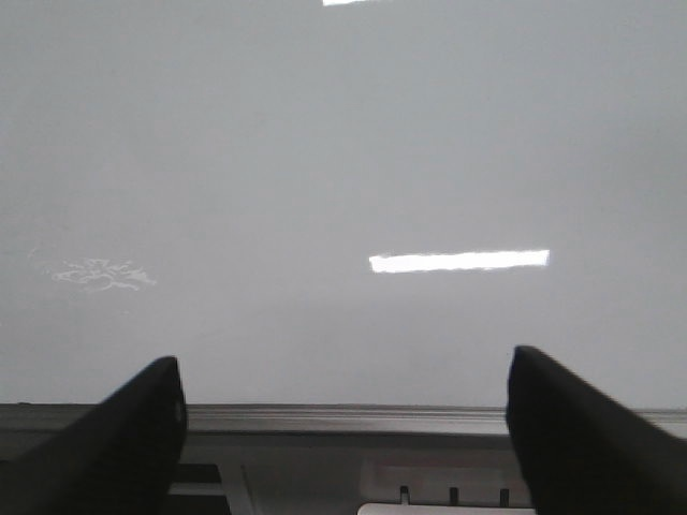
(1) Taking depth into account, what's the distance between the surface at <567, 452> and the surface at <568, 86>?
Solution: 30.9 centimeters.
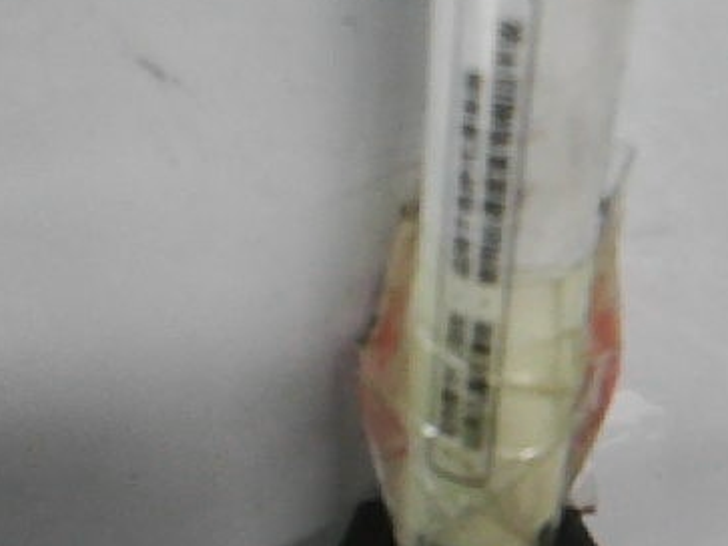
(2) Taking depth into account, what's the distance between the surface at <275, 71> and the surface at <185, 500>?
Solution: 5.2 centimeters.
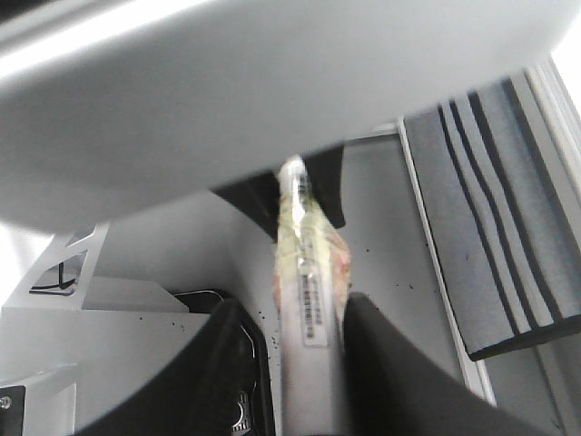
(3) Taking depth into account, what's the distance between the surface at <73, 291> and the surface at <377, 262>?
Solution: 75.4 centimeters.
